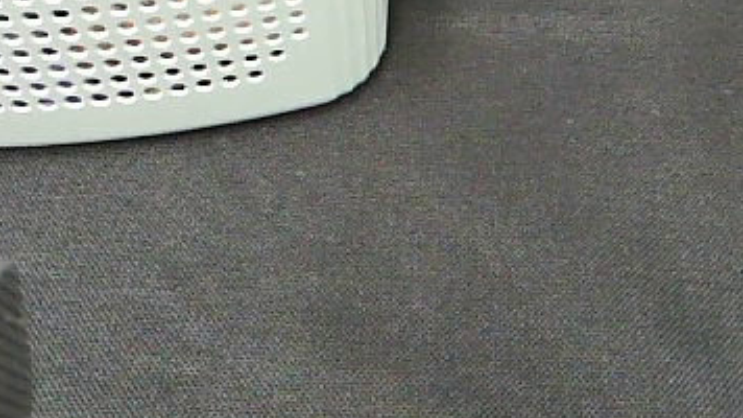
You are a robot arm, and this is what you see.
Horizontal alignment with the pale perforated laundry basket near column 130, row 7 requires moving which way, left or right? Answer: left
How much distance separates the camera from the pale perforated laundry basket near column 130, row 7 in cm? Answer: 37.2cm
